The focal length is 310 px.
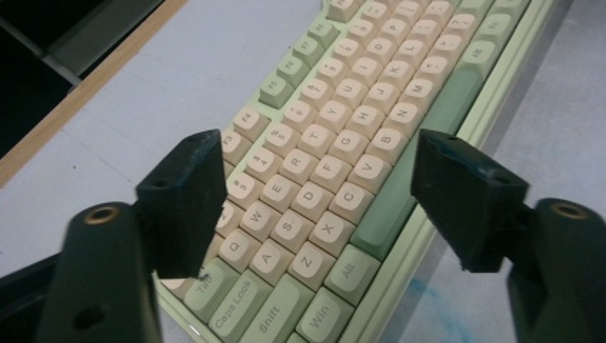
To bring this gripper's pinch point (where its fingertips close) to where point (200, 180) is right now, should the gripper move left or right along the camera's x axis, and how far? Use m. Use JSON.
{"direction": "left", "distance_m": 0.033}

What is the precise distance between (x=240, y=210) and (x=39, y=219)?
8.78 inches

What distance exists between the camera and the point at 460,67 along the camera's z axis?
0.178 meters

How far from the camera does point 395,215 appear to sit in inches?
5.72

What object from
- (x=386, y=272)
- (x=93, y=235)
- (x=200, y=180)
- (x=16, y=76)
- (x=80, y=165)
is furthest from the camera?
(x=16, y=76)

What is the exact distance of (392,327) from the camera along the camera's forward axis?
148mm

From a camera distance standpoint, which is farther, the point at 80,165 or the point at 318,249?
the point at 80,165

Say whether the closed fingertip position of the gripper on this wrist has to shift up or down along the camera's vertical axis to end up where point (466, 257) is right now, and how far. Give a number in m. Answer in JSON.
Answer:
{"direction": "down", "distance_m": 0.028}

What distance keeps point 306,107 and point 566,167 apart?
141mm

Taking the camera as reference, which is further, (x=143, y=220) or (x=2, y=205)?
(x=2, y=205)

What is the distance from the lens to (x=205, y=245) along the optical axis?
0.290ft

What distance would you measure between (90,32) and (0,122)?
517 millimetres

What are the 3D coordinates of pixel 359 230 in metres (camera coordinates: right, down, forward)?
(0.027, 0.028, 0.147)

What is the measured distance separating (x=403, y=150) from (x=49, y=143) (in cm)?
36.5

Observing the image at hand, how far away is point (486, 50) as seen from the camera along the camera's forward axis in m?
0.174

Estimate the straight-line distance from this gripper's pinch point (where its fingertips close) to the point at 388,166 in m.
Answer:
0.065

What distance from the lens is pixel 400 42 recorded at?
0.656 feet

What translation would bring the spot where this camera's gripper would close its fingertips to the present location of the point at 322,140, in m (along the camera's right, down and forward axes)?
(0.006, -0.013, 0.069)

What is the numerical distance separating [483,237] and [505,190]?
13mm

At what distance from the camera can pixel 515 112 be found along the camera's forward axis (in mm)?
181

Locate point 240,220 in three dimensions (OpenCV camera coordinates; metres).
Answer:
(-0.034, 0.027, 0.171)

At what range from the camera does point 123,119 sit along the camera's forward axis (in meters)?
0.307

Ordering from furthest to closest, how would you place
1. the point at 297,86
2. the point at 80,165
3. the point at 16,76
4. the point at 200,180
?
the point at 16,76 → the point at 80,165 → the point at 297,86 → the point at 200,180

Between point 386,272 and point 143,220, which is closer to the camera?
point 143,220

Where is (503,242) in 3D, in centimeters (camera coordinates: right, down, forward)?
(5.1, 1.8, 7.8)

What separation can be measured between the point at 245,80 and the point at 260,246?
6.64 inches

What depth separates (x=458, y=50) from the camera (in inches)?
7.16
